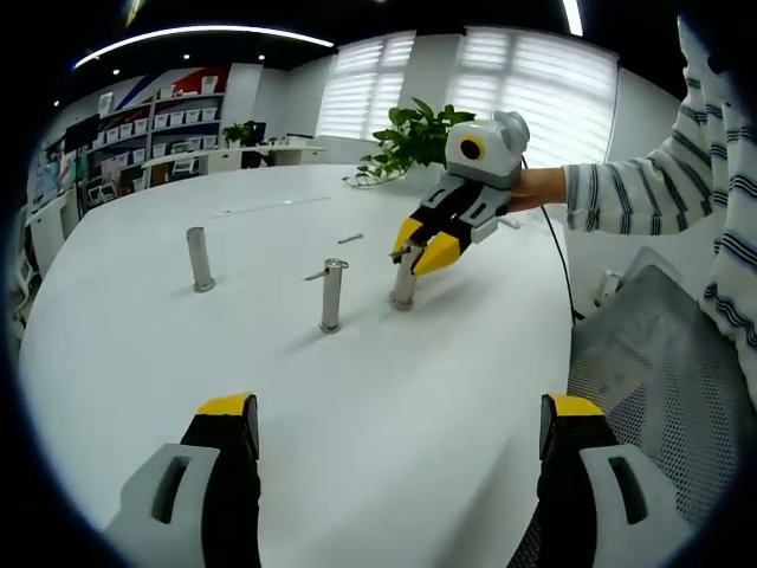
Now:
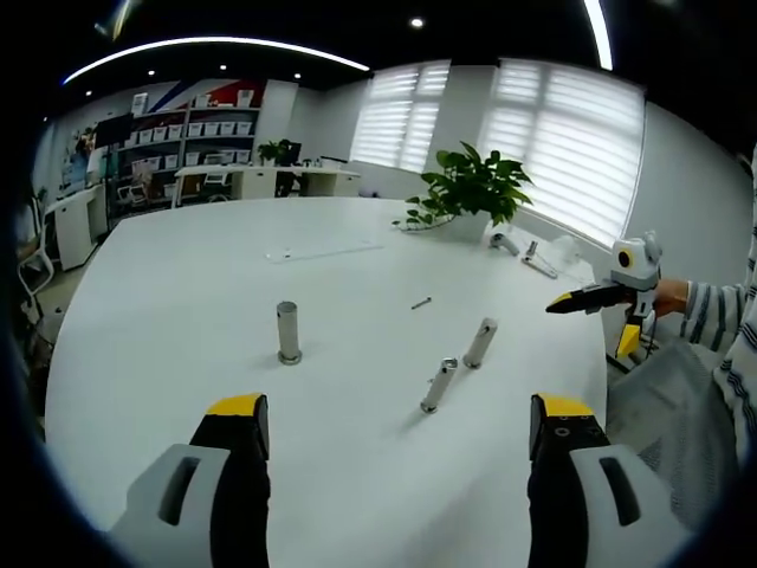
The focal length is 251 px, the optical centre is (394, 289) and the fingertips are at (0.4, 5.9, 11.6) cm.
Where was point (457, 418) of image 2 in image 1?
[367, 341]
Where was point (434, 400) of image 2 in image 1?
[332, 317]
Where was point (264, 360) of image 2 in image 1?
[181, 291]
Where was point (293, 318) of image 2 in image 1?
[201, 241]
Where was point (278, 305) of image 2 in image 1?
[188, 230]
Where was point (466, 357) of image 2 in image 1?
[392, 294]
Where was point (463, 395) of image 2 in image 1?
[382, 327]
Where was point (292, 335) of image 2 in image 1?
[202, 257]
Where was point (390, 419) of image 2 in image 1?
[289, 335]
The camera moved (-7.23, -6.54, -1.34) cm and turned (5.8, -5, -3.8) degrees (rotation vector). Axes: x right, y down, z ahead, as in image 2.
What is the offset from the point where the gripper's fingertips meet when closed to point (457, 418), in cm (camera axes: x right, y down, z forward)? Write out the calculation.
In image 1: (367, 341)
Lens distortion: too large to triangulate
Estimated depth: about 21.9 cm
Right of the camera: about 6.1 cm
Down from the camera: about 12.7 cm
Offset = (right, down, depth) - fingertips = (6.1, 12.7, 21.9) - (0.4, 5.9, 11.6) = (5.7, 6.8, 10.3) cm
Is that point where the fingertips would close? no
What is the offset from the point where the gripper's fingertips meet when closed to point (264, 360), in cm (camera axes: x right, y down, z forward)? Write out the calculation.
In image 1: (181, 291)
Lens distortion: too large to triangulate
Estimated depth: about 22.8 cm
Right of the camera: about -13.5 cm
Down from the camera: about 7.4 cm
Offset = (right, down, depth) - fingertips = (-13.5, 7.4, 22.8) - (0.4, 5.9, 11.6) = (-13.9, 1.5, 11.2) cm
Is that point where the fingertips would close? no
